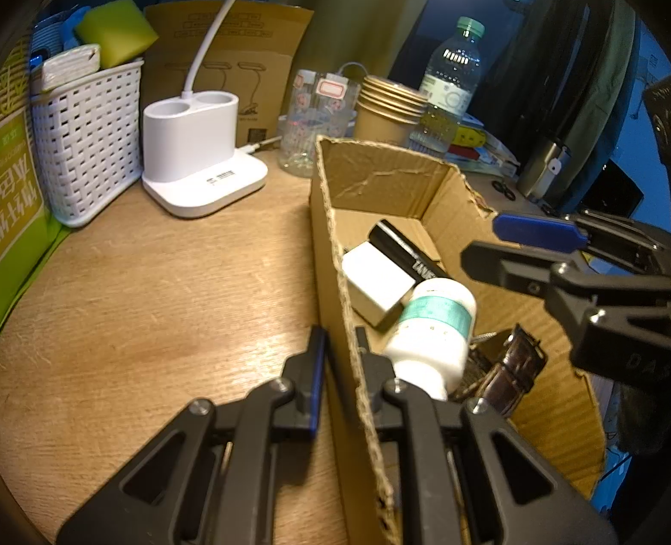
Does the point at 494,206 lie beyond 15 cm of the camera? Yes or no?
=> yes
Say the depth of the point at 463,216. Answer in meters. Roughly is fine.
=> ~0.19 m
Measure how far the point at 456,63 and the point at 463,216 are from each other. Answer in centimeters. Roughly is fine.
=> ~19 cm
